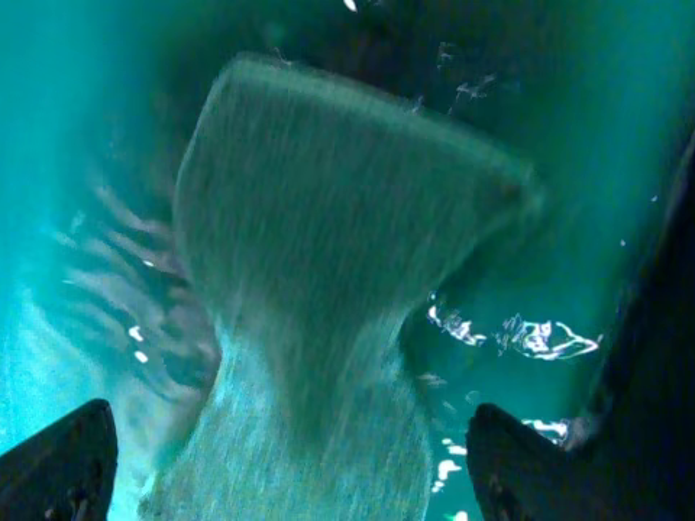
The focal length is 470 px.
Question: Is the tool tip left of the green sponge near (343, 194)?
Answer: Yes

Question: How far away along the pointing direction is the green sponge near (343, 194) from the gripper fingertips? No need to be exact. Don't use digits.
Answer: Twenty-one millimetres

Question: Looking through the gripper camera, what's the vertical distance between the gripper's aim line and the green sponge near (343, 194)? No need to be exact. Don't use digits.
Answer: Forty-two millimetres up

